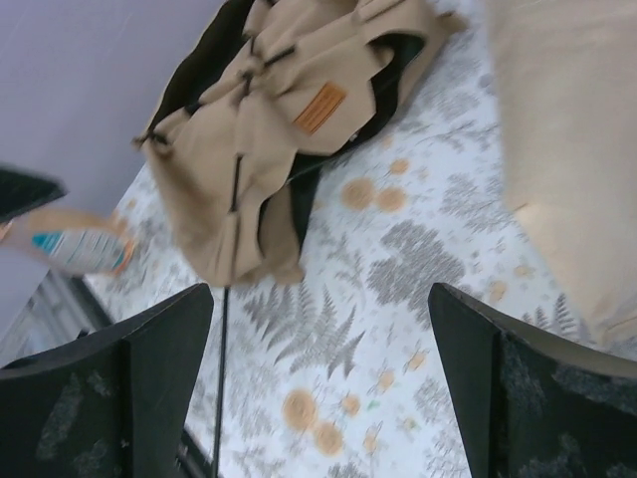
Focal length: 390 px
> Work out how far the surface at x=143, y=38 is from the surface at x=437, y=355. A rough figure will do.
The straight-line distance between the surface at x=143, y=38 and the surface at x=437, y=355 is 0.62 metres.
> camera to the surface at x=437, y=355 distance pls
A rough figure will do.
As far as I can tell, the surface at x=437, y=355 is 0.35 metres from the camera.
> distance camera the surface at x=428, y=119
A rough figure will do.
The distance from the camera to the surface at x=428, y=119 is 0.43 metres.
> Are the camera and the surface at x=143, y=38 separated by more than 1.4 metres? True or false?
false
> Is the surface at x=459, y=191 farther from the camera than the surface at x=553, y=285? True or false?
true
